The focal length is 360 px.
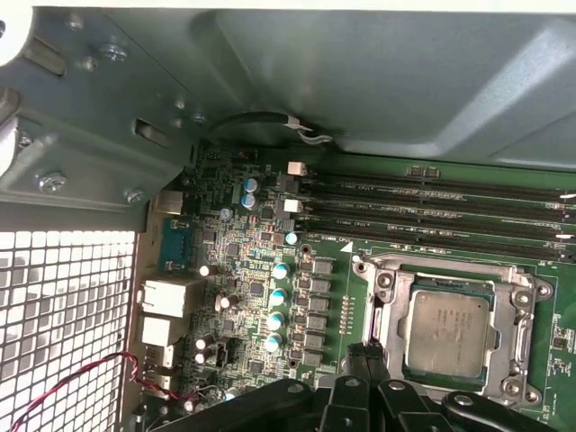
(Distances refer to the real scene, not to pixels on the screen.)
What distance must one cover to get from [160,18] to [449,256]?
0.173 meters

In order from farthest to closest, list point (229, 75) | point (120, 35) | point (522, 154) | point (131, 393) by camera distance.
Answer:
point (131, 393)
point (522, 154)
point (229, 75)
point (120, 35)

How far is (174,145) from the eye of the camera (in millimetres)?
154

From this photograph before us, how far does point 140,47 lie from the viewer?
0.332 feet

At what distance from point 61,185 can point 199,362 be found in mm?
131

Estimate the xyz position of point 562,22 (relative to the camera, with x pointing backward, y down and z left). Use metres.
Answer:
(-0.076, -0.043, -0.059)

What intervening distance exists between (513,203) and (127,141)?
0.187 m

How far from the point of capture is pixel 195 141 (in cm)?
17.4

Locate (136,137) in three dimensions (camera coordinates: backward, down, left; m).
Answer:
(-0.128, -0.031, 0.054)

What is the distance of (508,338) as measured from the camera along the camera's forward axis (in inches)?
7.07

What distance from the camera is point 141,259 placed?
0.615 feet

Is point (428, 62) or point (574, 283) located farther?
point (574, 283)

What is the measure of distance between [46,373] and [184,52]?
0.127m

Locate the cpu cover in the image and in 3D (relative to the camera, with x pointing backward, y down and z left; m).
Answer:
(392, 329), at (-0.189, 0.057, -0.057)

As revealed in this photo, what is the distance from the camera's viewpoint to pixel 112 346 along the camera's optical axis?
0.566 feet

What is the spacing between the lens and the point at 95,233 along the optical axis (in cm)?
15.2

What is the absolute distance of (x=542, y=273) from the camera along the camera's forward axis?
185 millimetres
